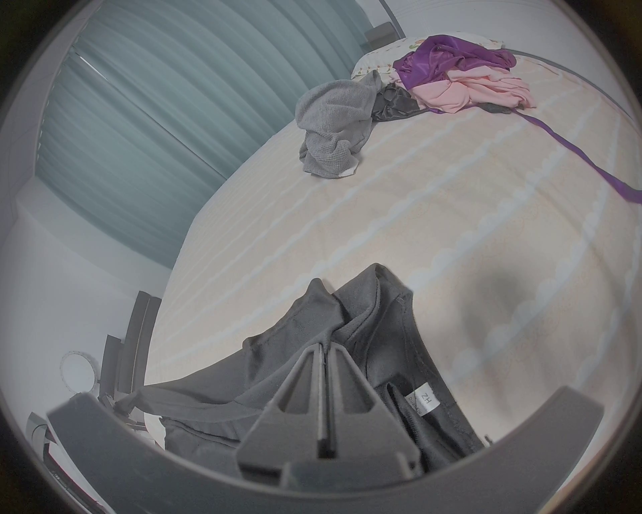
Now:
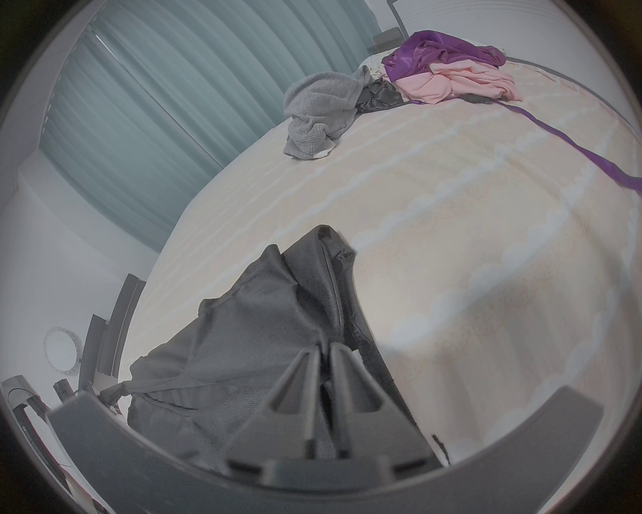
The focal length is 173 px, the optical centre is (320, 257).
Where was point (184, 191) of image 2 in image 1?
[188, 205]
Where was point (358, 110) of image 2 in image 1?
[374, 119]
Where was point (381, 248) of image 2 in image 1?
[437, 289]
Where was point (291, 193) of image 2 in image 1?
[323, 218]
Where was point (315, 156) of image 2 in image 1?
[340, 175]
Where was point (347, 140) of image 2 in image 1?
[371, 156]
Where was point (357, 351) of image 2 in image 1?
[426, 384]
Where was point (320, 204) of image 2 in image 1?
[362, 236]
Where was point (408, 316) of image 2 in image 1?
[465, 351]
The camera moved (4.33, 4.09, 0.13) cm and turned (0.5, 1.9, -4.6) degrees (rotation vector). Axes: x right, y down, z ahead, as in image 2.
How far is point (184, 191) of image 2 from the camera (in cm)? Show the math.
Same point in image 1: (188, 205)
Lens distortion: too large to triangulate
Depth ≈ 136.4 cm
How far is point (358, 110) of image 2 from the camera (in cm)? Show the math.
Same point in image 1: (374, 119)
Lens distortion: too large to triangulate
Depth ≈ 30.8 cm
